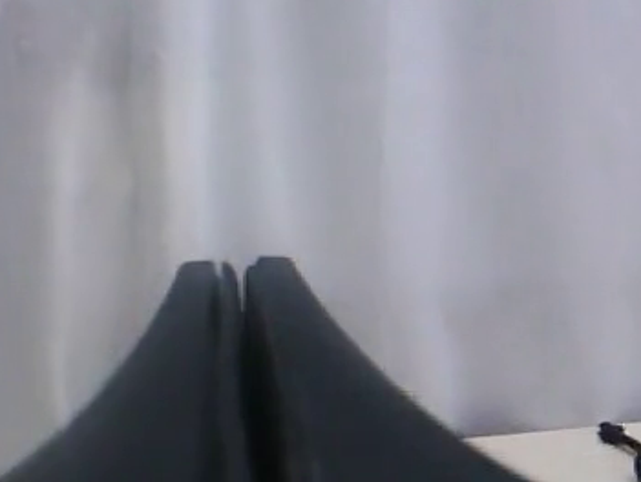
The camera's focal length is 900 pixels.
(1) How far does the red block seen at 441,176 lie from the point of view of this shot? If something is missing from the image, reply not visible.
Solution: not visible
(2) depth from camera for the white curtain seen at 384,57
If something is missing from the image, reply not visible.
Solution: Roughly 68.0 centimeters.
